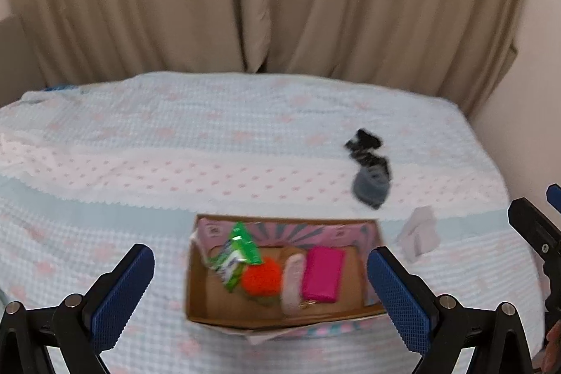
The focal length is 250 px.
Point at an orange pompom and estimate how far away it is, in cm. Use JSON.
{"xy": [261, 280], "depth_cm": 38.5}
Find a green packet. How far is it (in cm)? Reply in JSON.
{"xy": [239, 257], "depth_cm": 37.4}
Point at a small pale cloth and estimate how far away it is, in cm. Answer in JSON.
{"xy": [420, 232], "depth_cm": 50.9}
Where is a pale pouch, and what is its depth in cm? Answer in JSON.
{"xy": [293, 286], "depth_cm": 40.0}
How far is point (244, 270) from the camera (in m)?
0.391
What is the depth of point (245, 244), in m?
0.387
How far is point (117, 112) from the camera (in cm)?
70.2
